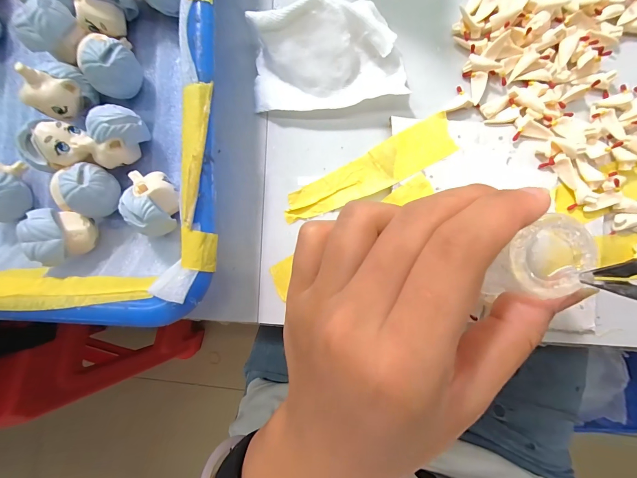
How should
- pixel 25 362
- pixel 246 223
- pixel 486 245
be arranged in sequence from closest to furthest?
1. pixel 486 245
2. pixel 246 223
3. pixel 25 362

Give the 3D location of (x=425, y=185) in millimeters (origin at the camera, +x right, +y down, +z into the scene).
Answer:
(48, -24, 132)

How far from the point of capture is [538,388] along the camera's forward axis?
0.928ft

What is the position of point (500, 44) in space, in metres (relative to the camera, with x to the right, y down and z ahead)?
(0.081, -0.086, 0.130)

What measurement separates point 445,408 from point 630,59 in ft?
0.567

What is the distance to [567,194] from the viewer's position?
0.423 feet

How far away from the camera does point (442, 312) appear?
3.05 inches

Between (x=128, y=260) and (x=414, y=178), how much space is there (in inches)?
5.42

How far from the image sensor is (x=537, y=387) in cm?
28.3

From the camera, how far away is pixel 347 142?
0.142 m

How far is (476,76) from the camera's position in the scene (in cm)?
13.4

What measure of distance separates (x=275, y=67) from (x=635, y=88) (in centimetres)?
16.3

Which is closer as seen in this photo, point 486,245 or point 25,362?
point 486,245

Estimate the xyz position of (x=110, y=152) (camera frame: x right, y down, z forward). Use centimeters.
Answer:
(-9.1, -3.8, 12.9)

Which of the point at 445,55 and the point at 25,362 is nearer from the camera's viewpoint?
the point at 445,55

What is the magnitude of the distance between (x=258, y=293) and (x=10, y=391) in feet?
1.813

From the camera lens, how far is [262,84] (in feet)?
0.465

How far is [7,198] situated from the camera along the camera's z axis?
0.137 metres

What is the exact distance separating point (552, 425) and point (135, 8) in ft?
1.457

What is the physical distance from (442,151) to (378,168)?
0.095 ft

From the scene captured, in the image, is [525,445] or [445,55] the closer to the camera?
[445,55]

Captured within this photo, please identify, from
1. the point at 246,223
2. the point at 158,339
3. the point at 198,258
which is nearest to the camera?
the point at 198,258

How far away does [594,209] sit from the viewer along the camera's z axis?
0.415 feet
